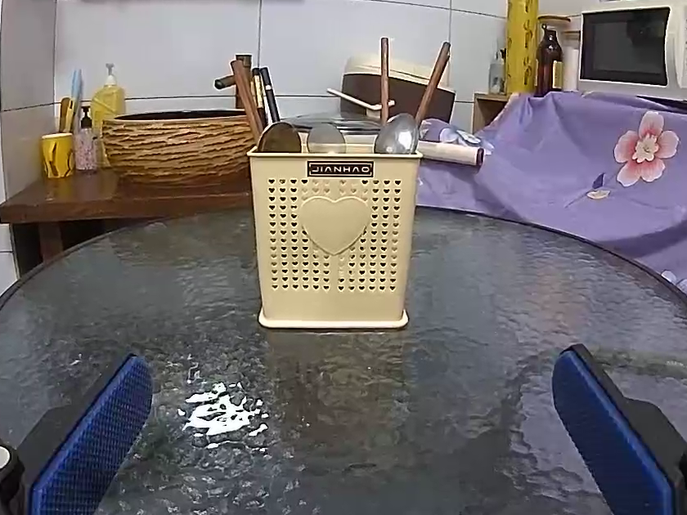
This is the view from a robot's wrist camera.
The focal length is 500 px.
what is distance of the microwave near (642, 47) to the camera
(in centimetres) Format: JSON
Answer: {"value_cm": 100.9}
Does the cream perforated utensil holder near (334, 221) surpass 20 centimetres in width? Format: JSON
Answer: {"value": false}
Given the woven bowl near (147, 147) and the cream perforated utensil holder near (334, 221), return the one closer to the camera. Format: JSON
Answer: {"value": "cream perforated utensil holder"}
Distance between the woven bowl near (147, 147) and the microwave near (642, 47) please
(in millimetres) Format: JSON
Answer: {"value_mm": 1131}
